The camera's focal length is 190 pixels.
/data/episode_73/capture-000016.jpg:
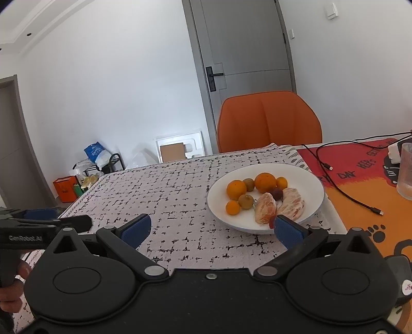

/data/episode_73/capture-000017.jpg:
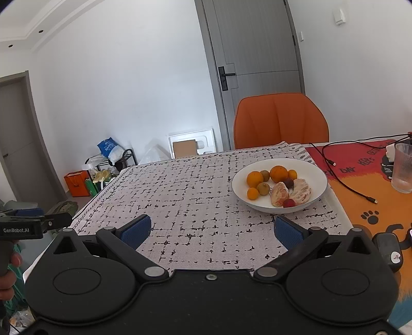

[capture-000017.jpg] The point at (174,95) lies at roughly 177.8 cm from the camera.
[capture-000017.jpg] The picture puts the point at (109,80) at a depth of 173.1 cm.
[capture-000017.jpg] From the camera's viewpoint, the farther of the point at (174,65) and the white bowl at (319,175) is the point at (174,65).
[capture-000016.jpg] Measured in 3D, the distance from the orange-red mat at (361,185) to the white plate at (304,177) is 14.8 cm.
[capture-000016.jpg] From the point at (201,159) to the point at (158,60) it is 144.9 cm.
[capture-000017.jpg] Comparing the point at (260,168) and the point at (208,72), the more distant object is the point at (208,72).
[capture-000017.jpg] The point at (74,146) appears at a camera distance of 211.1 cm.
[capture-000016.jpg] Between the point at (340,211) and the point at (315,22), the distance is 125.8 cm.
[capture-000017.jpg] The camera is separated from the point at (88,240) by 7.5 cm.
